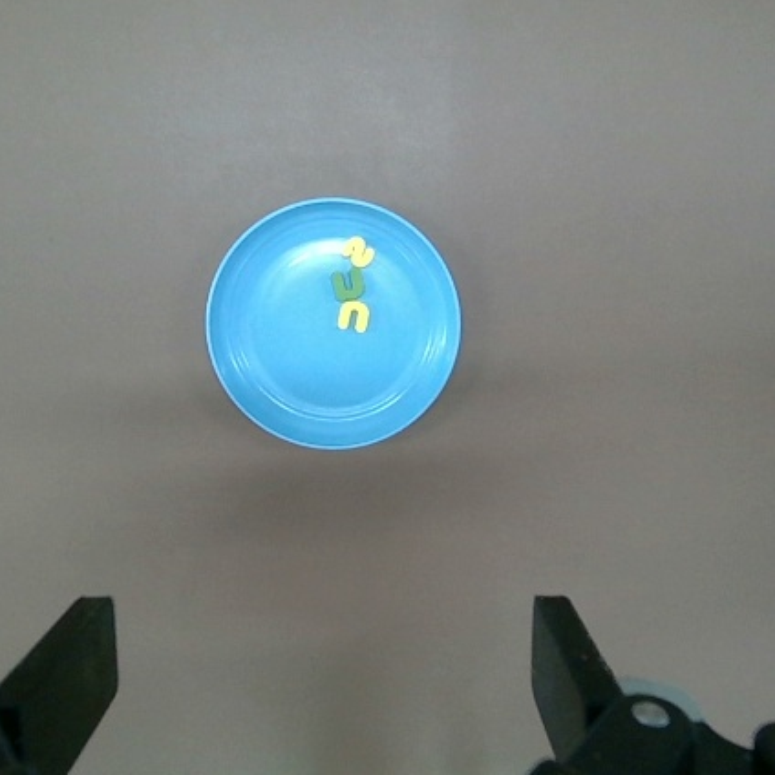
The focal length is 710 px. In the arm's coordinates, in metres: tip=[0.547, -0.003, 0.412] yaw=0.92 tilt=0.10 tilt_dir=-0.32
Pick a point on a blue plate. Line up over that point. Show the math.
Blue plate: at (335, 326)
Going straight down, the gripper lands at: (341, 328)
Gap right in the picture ≈ -0.004 m
Gap up in the picture ≈ 0.002 m
Picture right, in the arm's axes = (cos(yaw), sin(yaw)) = (cos(0.92), sin(0.92)) = (0.606, 0.796)
Picture up, in the arm's axes = (-sin(yaw), cos(yaw)) = (-0.796, 0.606)
Move = gap right × picture right + gap up × picture up = -0.004 × (0.606, 0.796) + 0.002 × (-0.796, 0.606) = (-0.004, -0.002) m
Target = tip + move = (0.547, -0.003) + (-0.004, -0.002) = (0.543, -0.005) m
Length of the move = √((-0.004)² + (-0.002)²) = 0.004 m
Lined up before the move (within 0.02 m)? 0.004 < 0.02, so yes
